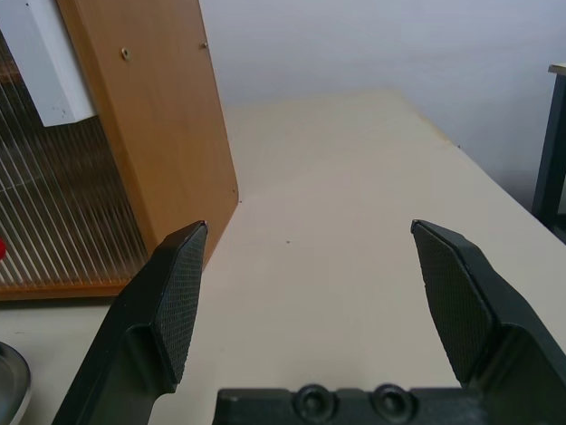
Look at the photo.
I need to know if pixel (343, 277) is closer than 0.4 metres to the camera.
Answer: Yes
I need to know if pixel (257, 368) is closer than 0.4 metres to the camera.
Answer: Yes
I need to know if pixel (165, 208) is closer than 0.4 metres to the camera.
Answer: Yes
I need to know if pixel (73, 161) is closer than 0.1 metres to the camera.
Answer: No
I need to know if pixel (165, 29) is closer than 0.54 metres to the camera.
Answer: Yes
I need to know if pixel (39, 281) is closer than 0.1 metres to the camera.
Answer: No
